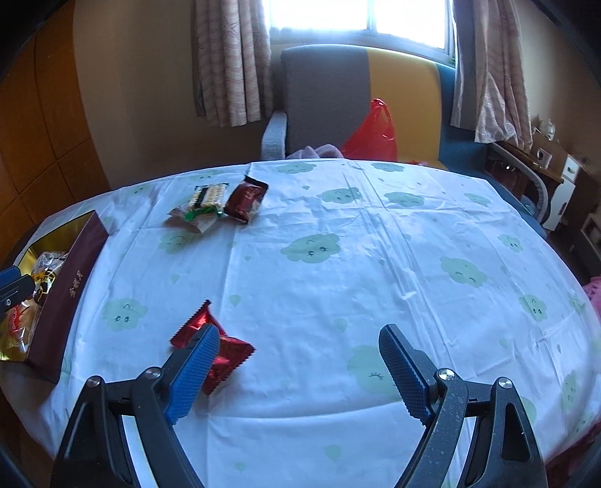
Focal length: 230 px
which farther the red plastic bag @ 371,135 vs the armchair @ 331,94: The armchair.
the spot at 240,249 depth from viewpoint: 0.265 meters.
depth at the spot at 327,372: 0.163 meters.
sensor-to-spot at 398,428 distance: 0.124 meters.
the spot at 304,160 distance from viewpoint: 0.431 meters.
